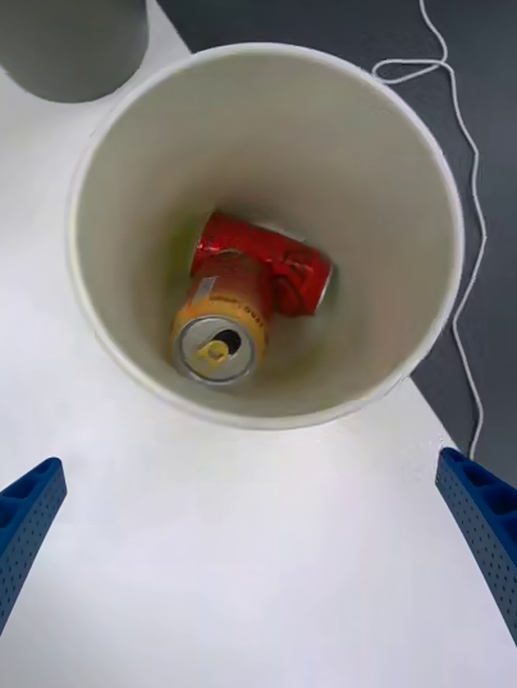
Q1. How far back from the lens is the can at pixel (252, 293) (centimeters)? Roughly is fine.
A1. 37 cm

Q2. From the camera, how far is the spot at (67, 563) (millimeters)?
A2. 442 mm

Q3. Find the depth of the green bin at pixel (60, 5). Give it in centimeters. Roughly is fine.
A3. 34 cm

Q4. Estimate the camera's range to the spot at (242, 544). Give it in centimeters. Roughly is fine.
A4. 46 cm

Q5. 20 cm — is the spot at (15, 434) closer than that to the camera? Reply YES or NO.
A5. NO

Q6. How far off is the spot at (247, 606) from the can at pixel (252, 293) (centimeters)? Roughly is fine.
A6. 28 cm

